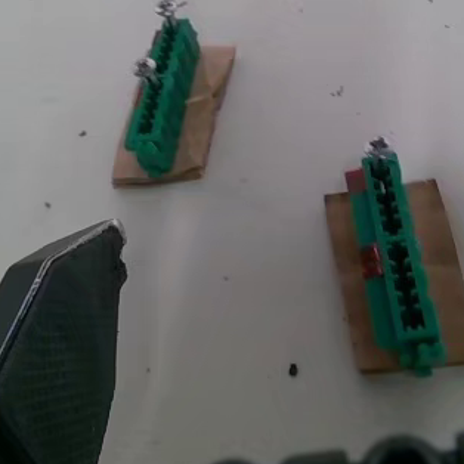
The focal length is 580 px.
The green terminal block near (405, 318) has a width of 12 millimetres.
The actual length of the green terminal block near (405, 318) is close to 44 millimetres.
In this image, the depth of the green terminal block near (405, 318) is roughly 105 millimetres.
